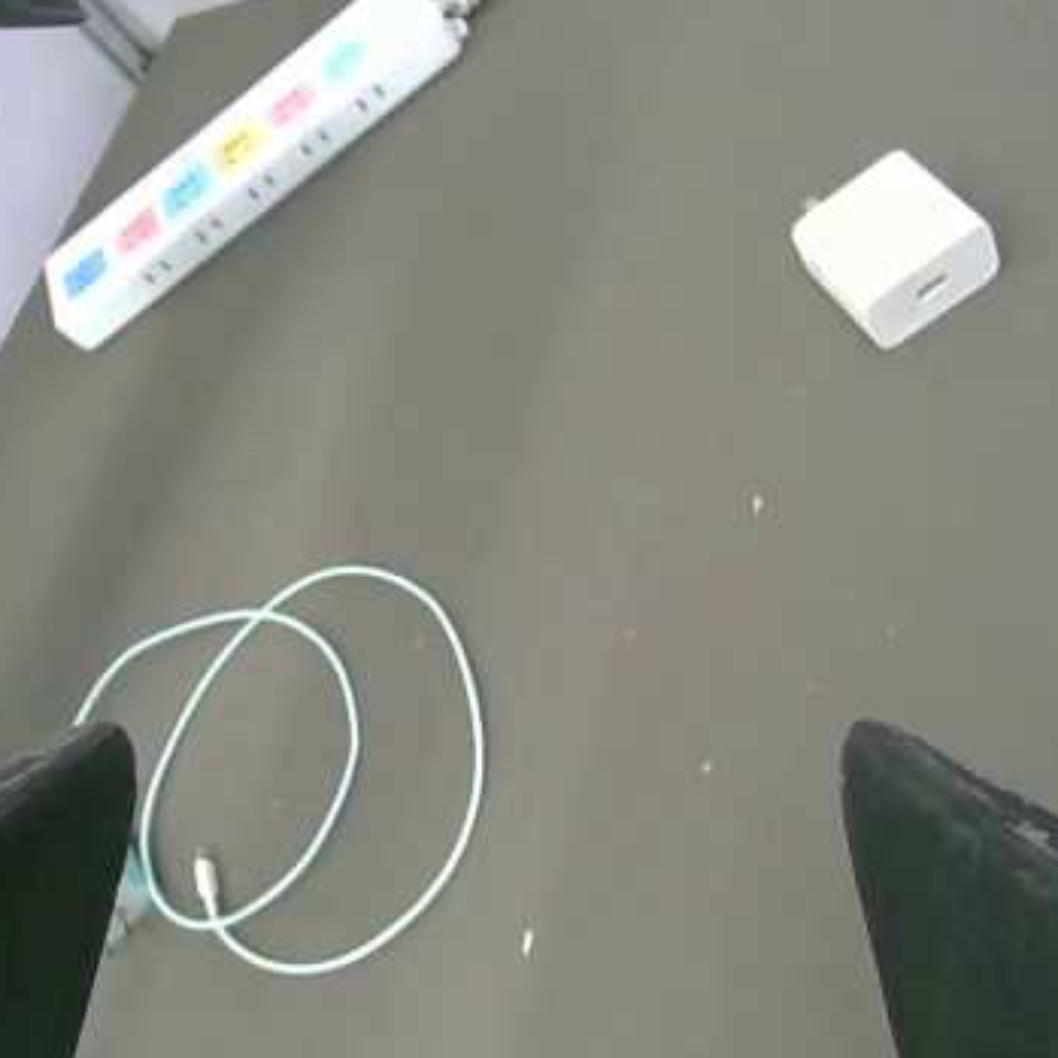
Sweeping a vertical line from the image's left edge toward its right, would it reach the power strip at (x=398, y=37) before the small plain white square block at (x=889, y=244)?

yes

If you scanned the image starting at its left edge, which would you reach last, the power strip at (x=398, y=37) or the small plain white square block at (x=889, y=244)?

the small plain white square block

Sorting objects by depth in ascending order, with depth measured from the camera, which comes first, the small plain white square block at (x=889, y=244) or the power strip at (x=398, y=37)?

the small plain white square block

